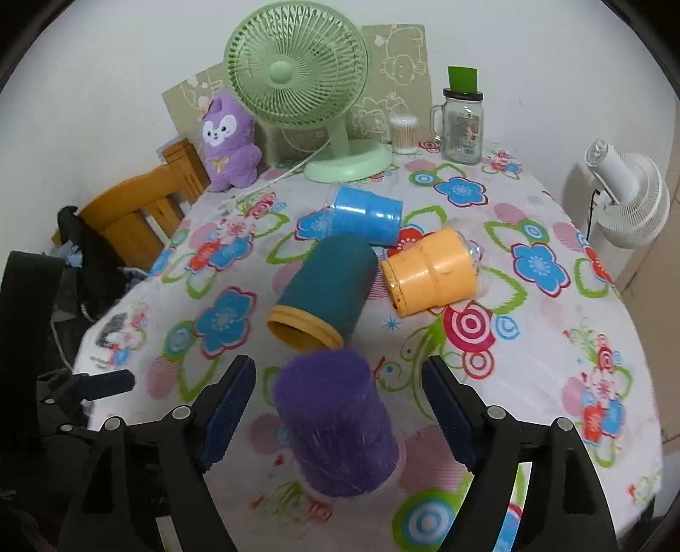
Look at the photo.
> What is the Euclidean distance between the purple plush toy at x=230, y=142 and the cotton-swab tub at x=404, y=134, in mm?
344
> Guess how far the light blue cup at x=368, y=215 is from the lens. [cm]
26.5
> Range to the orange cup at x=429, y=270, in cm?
19.9
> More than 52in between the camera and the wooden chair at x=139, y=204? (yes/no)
no
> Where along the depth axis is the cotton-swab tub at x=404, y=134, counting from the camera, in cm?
42.8
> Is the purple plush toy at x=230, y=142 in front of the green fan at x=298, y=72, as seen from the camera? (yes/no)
no
